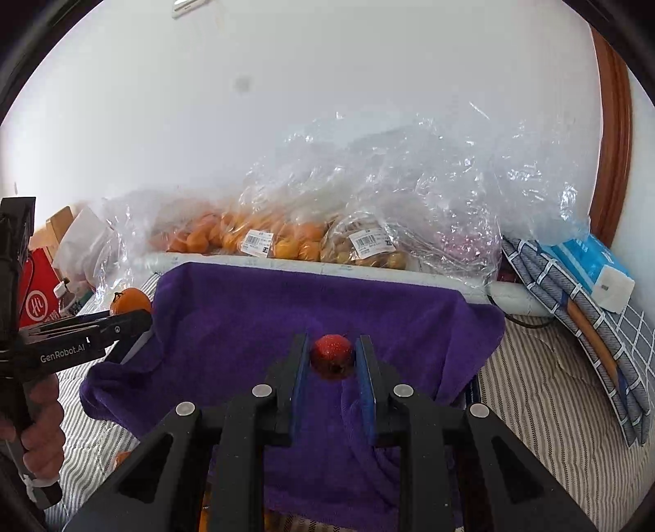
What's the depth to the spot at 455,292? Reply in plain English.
Depth: 8.8 inches.
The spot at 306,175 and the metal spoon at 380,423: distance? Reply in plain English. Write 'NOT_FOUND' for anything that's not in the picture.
NOT_FOUND
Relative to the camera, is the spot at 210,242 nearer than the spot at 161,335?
No
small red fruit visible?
Yes
